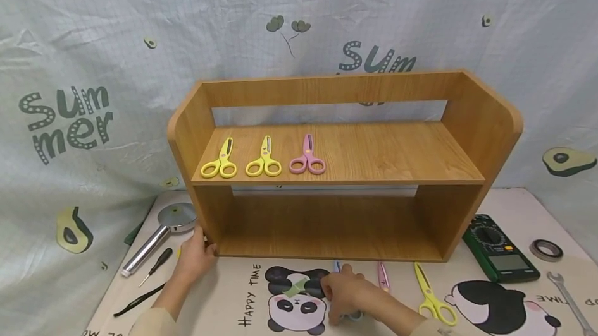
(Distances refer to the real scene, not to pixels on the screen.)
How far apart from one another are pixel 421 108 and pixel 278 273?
0.49 m

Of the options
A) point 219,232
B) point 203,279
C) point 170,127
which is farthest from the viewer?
point 219,232

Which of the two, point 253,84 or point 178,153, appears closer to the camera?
point 178,153

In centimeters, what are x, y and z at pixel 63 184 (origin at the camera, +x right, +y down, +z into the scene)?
(-37.9, 3.0, 45.3)

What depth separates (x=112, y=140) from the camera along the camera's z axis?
0.54m

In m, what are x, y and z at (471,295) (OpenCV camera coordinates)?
(0.322, 0.266, 0.619)

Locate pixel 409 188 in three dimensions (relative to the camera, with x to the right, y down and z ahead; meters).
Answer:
(0.280, 0.057, 0.811)

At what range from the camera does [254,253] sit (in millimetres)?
672

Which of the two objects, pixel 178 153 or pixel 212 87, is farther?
pixel 212 87

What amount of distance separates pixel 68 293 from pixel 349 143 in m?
0.58

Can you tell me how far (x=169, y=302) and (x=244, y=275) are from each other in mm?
204

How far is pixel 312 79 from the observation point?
57.2cm

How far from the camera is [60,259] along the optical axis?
0.45 m

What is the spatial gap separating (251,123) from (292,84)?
13.9 centimetres

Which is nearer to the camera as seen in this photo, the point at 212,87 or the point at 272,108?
the point at 212,87

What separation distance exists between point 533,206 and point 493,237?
0.609 ft

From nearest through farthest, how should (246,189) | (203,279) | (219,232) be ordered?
(203,279)
(219,232)
(246,189)

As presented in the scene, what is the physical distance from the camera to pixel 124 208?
657 millimetres

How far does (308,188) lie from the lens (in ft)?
2.73

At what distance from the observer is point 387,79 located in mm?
579

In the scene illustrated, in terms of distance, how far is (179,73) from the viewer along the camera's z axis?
55.5 centimetres

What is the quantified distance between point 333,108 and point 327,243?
33.1 centimetres

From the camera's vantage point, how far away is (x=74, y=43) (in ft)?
1.37
